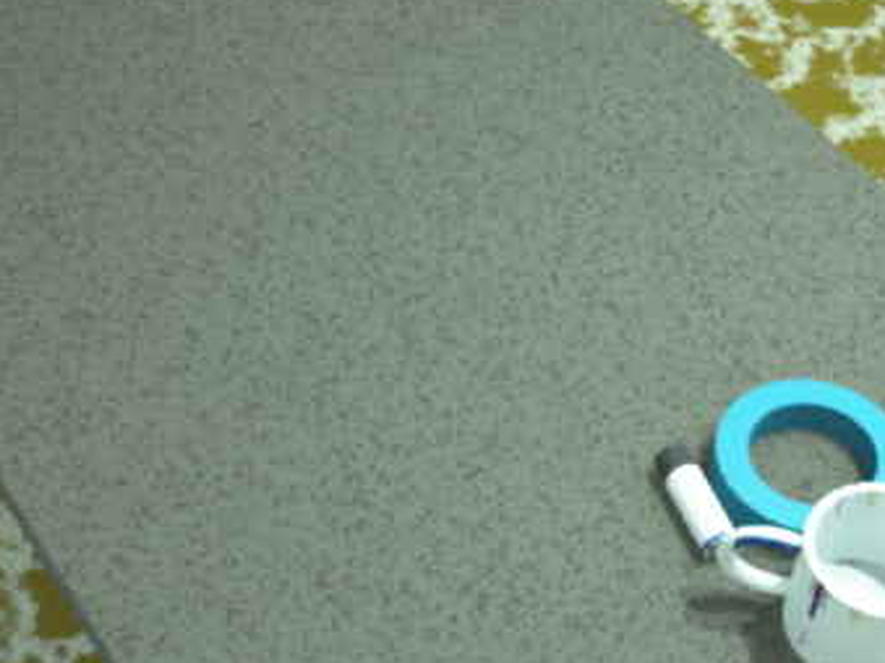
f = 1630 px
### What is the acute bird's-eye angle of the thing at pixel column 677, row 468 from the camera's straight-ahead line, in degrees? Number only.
20

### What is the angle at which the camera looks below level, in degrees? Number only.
48

